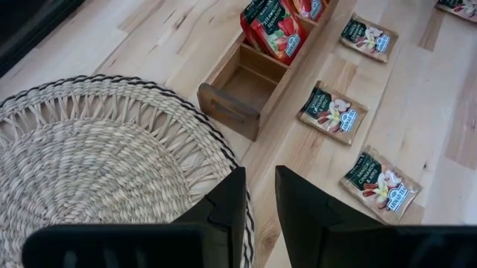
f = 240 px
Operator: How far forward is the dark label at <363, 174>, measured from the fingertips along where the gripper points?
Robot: about 15.3 centimeters
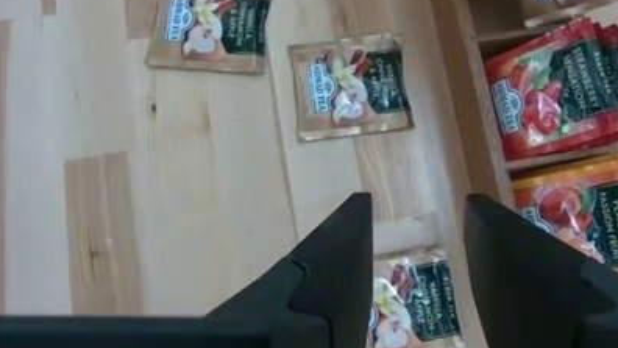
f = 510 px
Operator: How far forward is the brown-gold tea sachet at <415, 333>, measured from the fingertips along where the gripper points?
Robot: about 13.9 centimeters
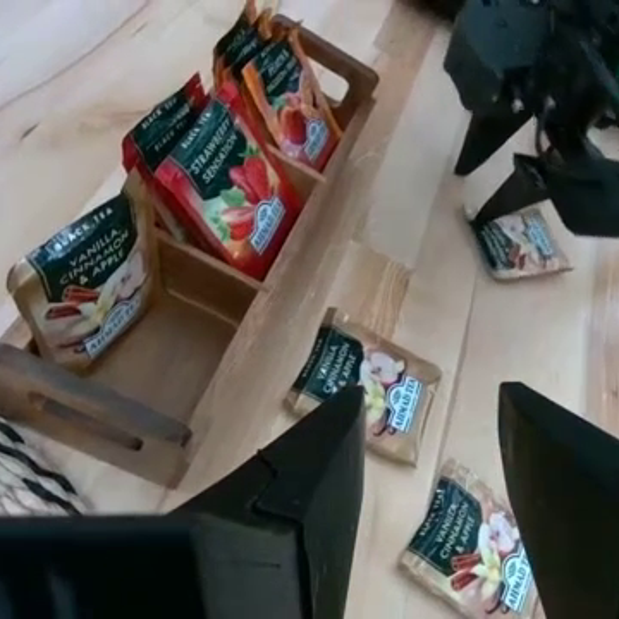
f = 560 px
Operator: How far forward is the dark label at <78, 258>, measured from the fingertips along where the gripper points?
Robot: about 8.7 centimeters
